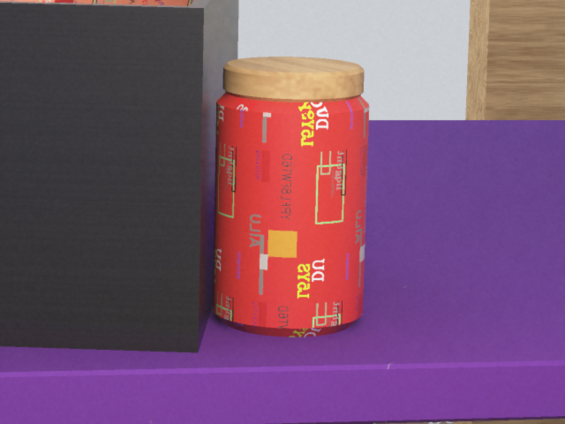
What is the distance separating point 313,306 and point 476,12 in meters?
1.880

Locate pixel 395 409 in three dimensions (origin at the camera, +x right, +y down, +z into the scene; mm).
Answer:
(55, 96, 1040)

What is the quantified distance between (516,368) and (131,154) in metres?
0.216

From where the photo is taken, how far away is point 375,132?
1.773 m

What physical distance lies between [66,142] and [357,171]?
0.500ft

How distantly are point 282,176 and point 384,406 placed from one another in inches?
4.95

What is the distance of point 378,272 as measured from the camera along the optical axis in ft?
4.071

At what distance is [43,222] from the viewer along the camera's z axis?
1040 millimetres

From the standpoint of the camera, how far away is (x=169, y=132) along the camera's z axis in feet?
3.377

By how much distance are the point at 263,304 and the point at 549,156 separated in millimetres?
640

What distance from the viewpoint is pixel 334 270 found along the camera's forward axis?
1.080 metres

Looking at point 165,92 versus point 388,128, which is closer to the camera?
point 165,92

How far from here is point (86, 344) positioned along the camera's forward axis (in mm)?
1051

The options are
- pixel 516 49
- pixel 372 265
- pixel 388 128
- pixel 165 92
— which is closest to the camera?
pixel 165 92

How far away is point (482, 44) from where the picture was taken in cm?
288.3

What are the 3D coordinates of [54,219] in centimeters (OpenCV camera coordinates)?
(-11.2, 0.4, 104.0)

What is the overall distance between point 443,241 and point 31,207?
371 mm

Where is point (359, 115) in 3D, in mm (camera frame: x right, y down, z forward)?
(39, -49, 1077)

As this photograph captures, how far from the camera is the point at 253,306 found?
1.080 meters

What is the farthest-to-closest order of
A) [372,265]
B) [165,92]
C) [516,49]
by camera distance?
[516,49], [372,265], [165,92]

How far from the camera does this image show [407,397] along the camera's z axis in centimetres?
104.0

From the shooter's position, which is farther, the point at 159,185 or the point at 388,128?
the point at 388,128
